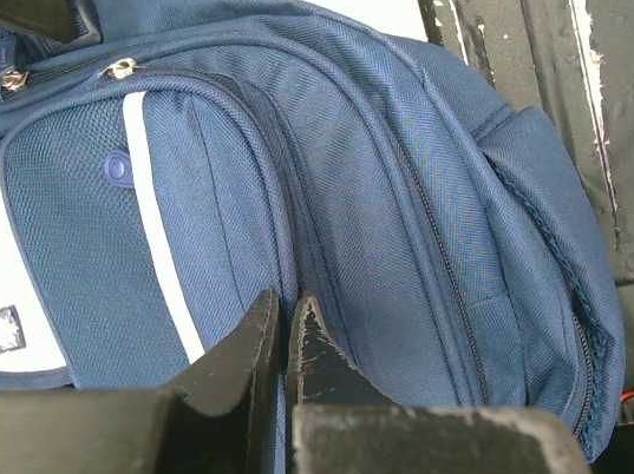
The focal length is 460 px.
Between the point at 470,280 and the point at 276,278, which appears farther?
the point at 470,280

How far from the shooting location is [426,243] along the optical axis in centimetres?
16.3

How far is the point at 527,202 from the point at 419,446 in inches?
6.53

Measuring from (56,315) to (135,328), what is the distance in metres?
0.03

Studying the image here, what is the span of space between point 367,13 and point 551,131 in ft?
0.36

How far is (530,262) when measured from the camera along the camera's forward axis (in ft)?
0.56

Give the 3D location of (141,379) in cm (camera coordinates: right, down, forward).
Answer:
(-7.0, 5.7, 18.3)

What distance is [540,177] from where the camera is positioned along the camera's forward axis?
0.590 ft

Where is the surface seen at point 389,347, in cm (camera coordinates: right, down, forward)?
(2.5, 3.9, 16.4)

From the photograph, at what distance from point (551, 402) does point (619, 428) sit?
0.239 ft

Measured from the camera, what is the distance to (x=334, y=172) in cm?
16.5

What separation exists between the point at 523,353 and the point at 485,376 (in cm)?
2.0

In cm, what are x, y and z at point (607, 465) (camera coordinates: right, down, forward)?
(13.8, 10.9, 22.0)

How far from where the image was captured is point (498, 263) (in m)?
0.17

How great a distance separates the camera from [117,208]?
0.17 m

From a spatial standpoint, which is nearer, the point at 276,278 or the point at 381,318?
the point at 276,278

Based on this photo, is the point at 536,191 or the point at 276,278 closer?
the point at 276,278

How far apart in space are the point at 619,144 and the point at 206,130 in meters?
0.19

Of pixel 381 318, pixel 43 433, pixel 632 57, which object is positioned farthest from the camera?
pixel 632 57

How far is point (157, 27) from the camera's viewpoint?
7.83 inches

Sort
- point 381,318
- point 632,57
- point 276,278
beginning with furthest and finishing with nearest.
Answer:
point 632,57 → point 381,318 → point 276,278

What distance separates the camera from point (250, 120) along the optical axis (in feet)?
0.48

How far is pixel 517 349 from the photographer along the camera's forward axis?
7.10 inches
